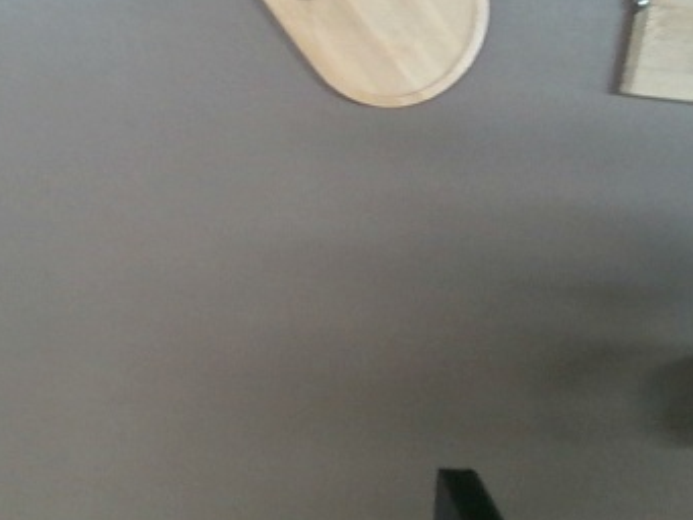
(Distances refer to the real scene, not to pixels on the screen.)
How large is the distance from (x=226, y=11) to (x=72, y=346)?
0.919ft

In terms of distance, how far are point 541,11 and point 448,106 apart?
0.315 ft

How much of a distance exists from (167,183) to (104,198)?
4.8 cm

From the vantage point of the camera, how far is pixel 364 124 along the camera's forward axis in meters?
0.588

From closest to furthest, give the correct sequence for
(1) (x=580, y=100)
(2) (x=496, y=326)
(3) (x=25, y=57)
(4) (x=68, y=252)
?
(3) (x=25, y=57) < (4) (x=68, y=252) < (1) (x=580, y=100) < (2) (x=496, y=326)

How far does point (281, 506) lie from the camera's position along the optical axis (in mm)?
667

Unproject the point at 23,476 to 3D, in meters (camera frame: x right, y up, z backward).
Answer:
(-0.261, -0.175, -0.619)

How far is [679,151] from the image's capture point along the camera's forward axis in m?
0.637

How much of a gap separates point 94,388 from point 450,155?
33.0cm

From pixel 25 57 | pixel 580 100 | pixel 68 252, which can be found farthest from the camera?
pixel 580 100

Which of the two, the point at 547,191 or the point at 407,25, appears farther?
the point at 547,191

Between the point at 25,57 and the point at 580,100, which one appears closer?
the point at 25,57

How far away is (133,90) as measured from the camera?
0.549 m

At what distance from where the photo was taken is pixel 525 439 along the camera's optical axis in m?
0.688

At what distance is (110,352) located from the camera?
0.602 metres

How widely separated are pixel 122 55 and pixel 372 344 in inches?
11.58

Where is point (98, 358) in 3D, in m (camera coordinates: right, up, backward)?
(-0.194, -0.077, -0.602)

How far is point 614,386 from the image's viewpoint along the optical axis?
27.12 inches

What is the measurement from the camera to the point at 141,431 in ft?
2.053

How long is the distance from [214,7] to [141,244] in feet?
0.602

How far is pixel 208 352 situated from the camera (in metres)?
0.616

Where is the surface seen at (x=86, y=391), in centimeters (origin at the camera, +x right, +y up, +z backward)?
(-20.5, -10.3, -60.8)

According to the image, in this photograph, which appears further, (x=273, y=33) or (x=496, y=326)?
(x=496, y=326)
